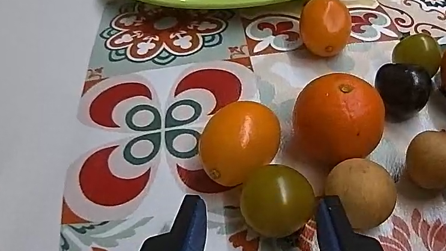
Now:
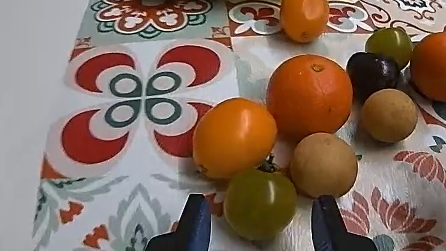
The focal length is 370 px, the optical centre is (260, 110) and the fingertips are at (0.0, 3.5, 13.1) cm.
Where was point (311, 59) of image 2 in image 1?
[338, 78]
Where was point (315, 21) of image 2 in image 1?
[338, 34]
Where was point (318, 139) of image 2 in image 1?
[353, 166]
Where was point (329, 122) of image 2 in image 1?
[360, 144]
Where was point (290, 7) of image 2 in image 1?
[310, 20]
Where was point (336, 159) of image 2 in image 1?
[376, 185]
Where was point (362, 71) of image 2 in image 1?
[392, 84]
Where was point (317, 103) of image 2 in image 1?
[345, 126]
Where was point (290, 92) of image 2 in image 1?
[317, 114]
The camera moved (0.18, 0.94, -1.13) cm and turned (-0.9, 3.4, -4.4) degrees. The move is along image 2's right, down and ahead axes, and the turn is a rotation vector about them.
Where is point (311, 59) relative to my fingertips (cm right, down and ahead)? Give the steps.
In image 1: (338, 78)
Lens distortion: small
With the camera's turn undone = (338, 78) rotated by (0.9, -3.4, 4.4) degrees = (318, 78)
Disparity in y = 78 - 59 = 19 px
Pixels from centre = 78 - 110 = -32 px
Depth = (focal length * move down - pixels from centre * move ahead) / disparity = (370 * 0.94 - (-32) * (-1.13)) / 19 = (347.8 - 36.16) / 19 = 311.64 / 19 = 16.4 cm
Right of the camera = (x - centre x) * depth / focal length = (311 - 260) * 16.4 / 370 = 2.3 cm
Down from the camera = (y - centre y) * depth / focal length = (59 - 110) * 16.4 / 370 = -2.3 cm
Offset = (right, down, depth) - fingertips = (2.3, -2.3, 16.4) - (0.0, 3.5, 13.1) = (2.3, -5.8, 3.3) cm
Between the fingers? no
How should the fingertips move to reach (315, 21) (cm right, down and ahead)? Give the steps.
In image 1: (338, 34)
Lens distortion: small
With the camera's turn undone = (338, 34) rotated by (0.9, -3.4, 4.4) degrees = (321, 34)
Disparity in y = 34 - 21 = 13 px
Pixels from centre = 34 - 110 = -76 px
Depth = (focal length * move down - pixels from centre * move ahead) / disparity = (370 * 0.94 - (-76) * (-1.13)) / 13 = (347.8 - 85.88) / 13 = 261.92 / 13 = 20.1 cm
Right of the camera ~ 3.1 cm
Down from the camera ~ -5.0 cm
Offset = (right, down, depth) - fingertips = (3.1, -5.0, 20.1) - (0.0, 3.5, 13.1) = (3.1, -8.5, 7.0) cm
Between the fingers? no
